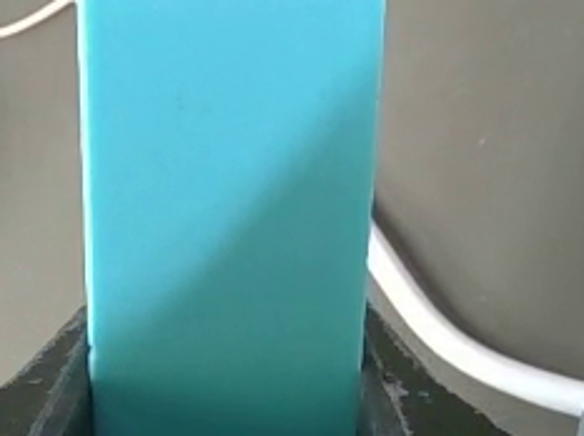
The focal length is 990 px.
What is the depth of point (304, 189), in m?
0.101
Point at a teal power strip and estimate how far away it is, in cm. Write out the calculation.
Location: (234, 131)
Opposite edges: (88, 303), (364, 303)
Apparent size = 364 − 88 = 276 px
True size ≈ 3.0 cm
Depth = focal length × true size / apparent size = 990 × 3.0 / 276 = 10.8 cm
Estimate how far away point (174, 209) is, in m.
0.102
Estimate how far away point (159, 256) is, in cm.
10.4
